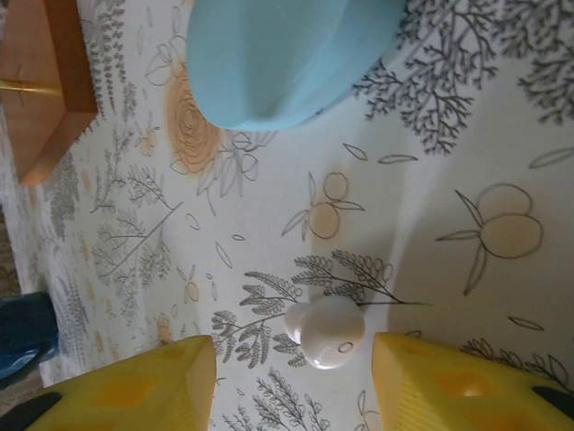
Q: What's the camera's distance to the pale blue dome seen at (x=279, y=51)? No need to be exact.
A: Around 7 cm
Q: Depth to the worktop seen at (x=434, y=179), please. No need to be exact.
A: Around 8 cm
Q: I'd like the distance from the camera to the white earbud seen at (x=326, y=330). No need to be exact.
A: Around 9 cm
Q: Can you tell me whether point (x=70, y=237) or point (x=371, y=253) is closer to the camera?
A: Point (x=371, y=253)
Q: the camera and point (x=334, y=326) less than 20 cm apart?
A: Yes
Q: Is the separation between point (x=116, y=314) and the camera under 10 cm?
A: No
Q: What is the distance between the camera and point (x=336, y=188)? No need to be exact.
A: Around 10 cm
